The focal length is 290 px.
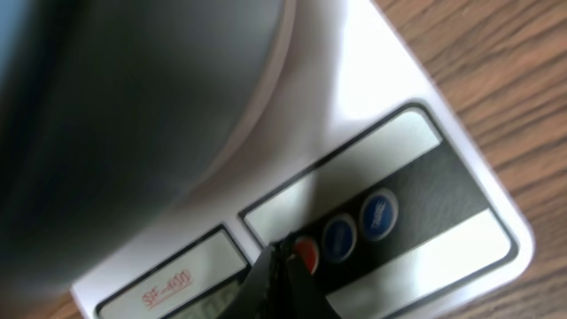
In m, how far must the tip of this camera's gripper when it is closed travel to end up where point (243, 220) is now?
0.019

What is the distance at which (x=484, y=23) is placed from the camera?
0.097m

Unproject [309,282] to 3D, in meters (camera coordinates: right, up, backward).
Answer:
(0.006, -0.029, -0.069)

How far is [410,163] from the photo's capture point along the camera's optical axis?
85mm

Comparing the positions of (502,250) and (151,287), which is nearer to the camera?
(502,250)

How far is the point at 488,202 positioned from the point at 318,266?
0.054 meters

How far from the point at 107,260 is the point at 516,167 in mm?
150

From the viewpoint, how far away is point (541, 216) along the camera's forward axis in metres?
0.094

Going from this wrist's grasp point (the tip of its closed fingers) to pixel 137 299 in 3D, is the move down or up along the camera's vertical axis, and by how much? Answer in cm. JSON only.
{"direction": "down", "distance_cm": 1.9}

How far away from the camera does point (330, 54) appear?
8.8 centimetres

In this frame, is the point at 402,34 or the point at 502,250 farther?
the point at 402,34

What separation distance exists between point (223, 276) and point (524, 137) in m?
0.112

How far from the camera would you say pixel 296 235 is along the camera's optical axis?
9.4cm

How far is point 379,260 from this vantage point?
0.090 metres

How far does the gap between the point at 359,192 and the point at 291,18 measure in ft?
0.190

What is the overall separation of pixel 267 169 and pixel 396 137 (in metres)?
0.041

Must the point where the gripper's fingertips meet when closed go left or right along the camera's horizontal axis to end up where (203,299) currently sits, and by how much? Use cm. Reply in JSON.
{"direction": "left", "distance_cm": 2.8}

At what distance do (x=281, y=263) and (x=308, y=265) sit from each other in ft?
0.035

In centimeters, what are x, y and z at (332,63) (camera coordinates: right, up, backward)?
(1.5, 3.0, -8.8)

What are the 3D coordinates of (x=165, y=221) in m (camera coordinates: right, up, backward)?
(-0.042, -0.022, -0.102)

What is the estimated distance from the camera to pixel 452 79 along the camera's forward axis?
10.0 cm

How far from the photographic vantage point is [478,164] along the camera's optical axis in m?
0.082

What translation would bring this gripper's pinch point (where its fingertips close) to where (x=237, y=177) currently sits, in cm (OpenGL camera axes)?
(-1.4, 2.8, 0.0)

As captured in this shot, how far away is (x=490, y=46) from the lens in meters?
0.097
